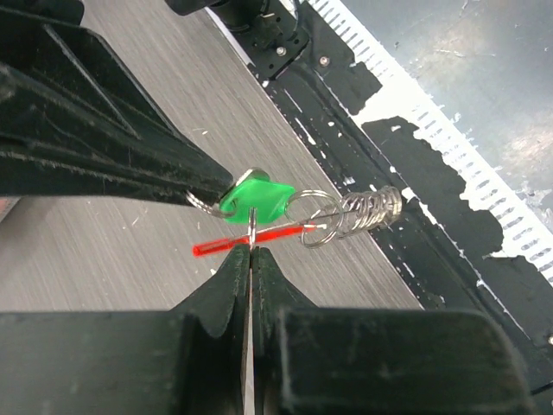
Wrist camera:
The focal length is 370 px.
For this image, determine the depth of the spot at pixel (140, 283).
The camera is 53.3 cm from the spot at pixel (140, 283).
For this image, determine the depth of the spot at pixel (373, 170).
The camera is 40.3 cm from the spot at pixel (373, 170).
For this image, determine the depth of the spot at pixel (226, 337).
The camera is 5.3 cm from the spot at pixel (226, 337).
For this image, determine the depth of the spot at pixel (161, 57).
The camera is 53.3 cm from the spot at pixel (161, 57).
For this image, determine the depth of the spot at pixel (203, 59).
The camera is 50.2 cm from the spot at pixel (203, 59).
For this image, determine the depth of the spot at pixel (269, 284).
The camera is 10.0 cm from the spot at pixel (269, 284).
